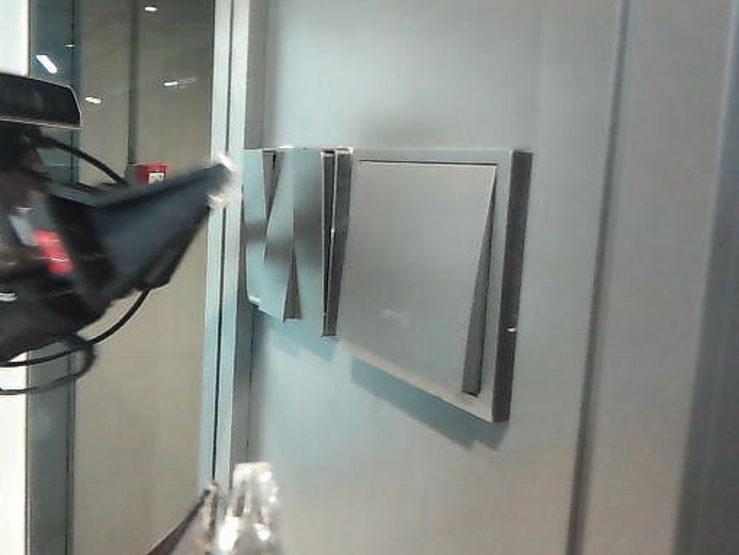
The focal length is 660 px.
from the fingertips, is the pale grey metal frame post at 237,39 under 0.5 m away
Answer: yes
